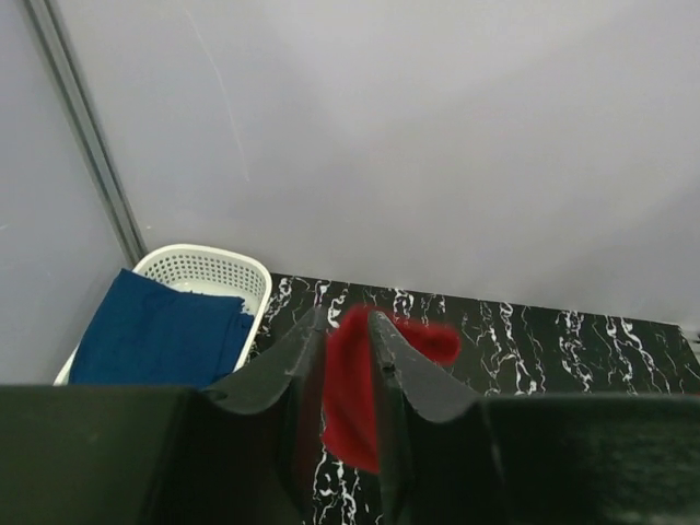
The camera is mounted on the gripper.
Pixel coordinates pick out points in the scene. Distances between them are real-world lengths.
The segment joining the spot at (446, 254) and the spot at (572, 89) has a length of 33.9 cm.
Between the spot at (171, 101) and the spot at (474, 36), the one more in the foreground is the spot at (474, 36).
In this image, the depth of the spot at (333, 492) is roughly 61.1 cm.
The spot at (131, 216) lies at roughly 77.1 cm from the camera.
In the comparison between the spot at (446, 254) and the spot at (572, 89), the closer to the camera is the spot at (572, 89).
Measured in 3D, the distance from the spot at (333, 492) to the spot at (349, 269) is 39.8 cm.
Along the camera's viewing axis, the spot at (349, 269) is 84.6 cm out.
